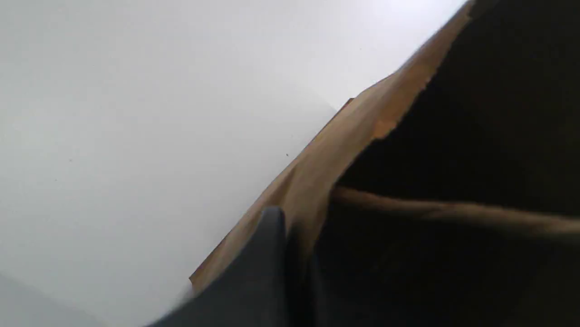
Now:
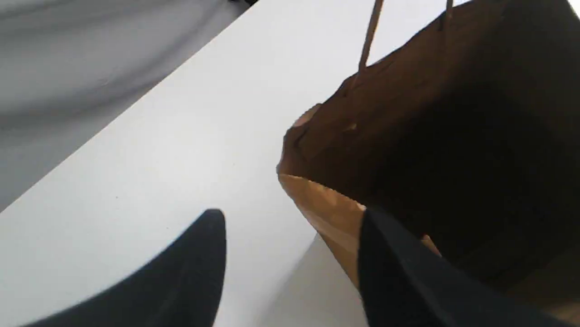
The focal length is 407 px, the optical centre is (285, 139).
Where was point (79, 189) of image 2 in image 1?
out of view
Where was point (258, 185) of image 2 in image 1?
[111, 189]
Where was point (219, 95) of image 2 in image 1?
[44, 58]
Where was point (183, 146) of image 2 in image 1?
out of view
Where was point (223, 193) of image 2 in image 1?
[57, 203]
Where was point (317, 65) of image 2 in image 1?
[190, 20]
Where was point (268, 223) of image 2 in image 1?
[129, 240]
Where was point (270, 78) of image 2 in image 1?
[123, 35]
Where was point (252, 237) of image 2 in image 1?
[105, 262]
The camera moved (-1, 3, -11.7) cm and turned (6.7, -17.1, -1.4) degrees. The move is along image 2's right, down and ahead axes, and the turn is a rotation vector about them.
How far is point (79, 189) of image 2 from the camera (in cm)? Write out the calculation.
Match in image 1: out of view, so can't triangulate
Estimated depth ≈ 54.8 cm
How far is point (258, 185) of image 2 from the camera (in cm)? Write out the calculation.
Match in image 1: (111, 189)
Lens distortion: small
Corrected for the turn = (111, 189) rotated by (-6.7, 17.1, 1.4) degrees = (238, 230)
Disparity in y = 230 - 185 = 45 px
Pixels from centre = 230 - 139 = 91 px
Depth = (focal length × move down - pixels from centre × move ahead) / disparity = (407 × 3 - 91 × (-11.7)) / 45 = (1221 - (-1064.7)) / 45 = 2285.7 / 45 = 50.8 cm
